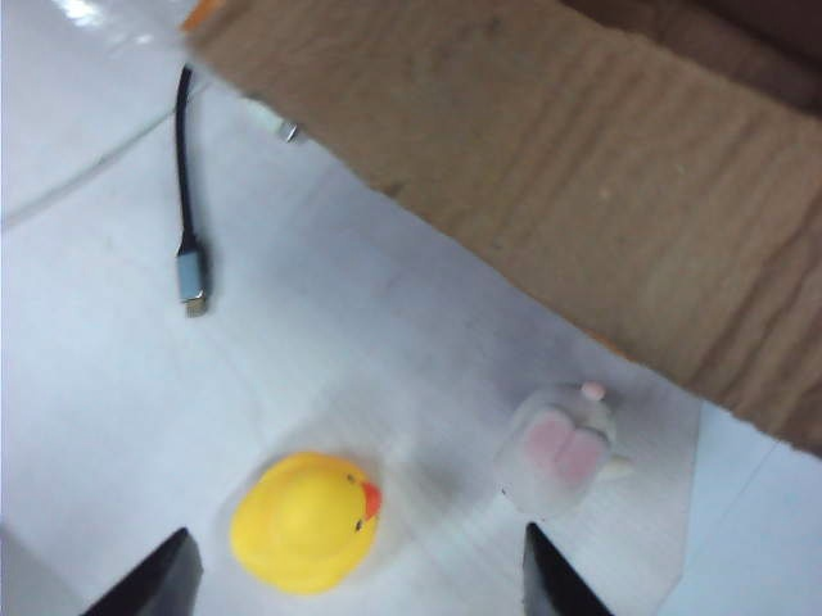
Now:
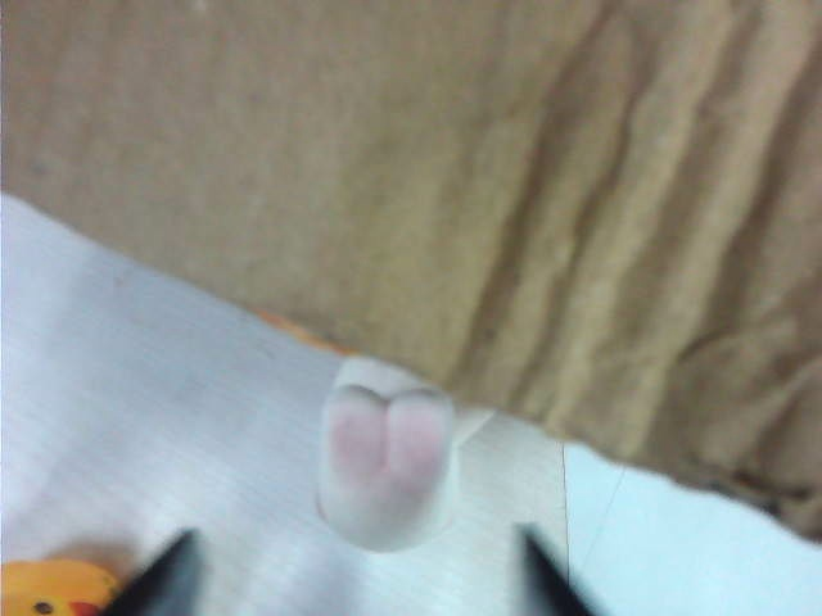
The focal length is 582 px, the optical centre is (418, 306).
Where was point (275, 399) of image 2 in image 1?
[484, 386]
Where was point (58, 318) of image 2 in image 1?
[347, 301]
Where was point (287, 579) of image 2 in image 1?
[476, 509]
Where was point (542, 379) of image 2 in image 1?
[737, 391]
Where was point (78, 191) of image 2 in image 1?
[515, 260]
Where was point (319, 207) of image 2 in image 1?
[638, 291]
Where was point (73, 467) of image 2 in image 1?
[346, 401]
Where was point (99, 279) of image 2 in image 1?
[376, 279]
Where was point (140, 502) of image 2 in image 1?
[386, 434]
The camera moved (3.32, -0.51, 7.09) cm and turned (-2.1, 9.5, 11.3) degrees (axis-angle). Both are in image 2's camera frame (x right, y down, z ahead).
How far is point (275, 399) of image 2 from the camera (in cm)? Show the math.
Match in image 1: (484, 386)
Lens distortion: small
Corrected for the turn = (484, 386) rotated by (2.1, -9.5, -11.3) degrees = (400, 359)
Parallax in x = 400 - 275 = 125 px
Pixels from centre = 400 - 418 = -18 px
Depth = (focal length * move right - pixels from centre * move ahead) / parallax = (582 * 3.32 - (-18) * 7.09) / 125 = (1932.24 - (-127.62)) / 125 = 2059.86 / 125 = 16.5 cm
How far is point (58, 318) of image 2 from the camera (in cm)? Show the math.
Match in image 1: (347, 301)
Lens distortion: small
Corrected for the turn = (347, 301) rotated by (2.1, -9.5, -11.3) degrees = (245, 303)
Parallax in x = 245 - 58 = 187 px
Pixels from centre = 245 - 418 = -173 px
Depth = (focal length * move right - pixels from centre * move ahead) / parallax = (582 * 3.32 - (-173) * 7.09) / 187 = (1932.24 - (-1226.57)) / 187 = 3158.81 / 187 = 16.9 cm
